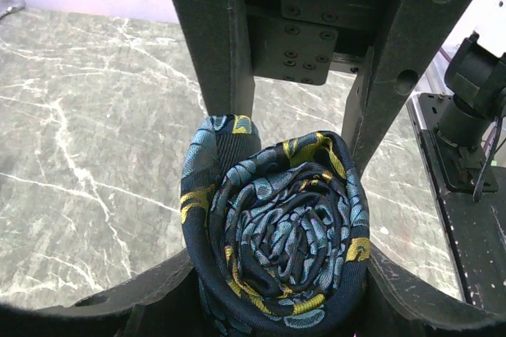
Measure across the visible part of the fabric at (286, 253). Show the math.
Actual size ≈ 5.2 cm
Edges: (189, 253), (370, 253)
Size in the image = 370 − 189 = 181 px
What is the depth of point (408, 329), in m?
0.067
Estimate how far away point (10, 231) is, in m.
0.362
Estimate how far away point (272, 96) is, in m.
0.544
